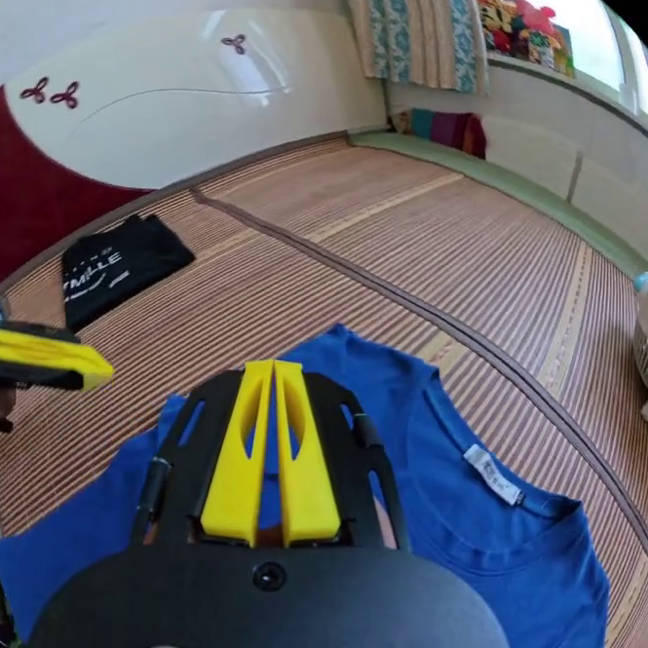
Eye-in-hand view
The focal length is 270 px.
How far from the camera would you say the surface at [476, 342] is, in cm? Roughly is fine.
~45 cm
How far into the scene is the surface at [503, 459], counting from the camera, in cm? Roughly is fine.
~31 cm
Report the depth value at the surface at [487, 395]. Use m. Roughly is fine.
~0.38 m
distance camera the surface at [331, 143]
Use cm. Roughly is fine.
~141 cm
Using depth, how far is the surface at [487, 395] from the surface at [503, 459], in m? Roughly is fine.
~0.10 m
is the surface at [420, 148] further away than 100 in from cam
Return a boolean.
false
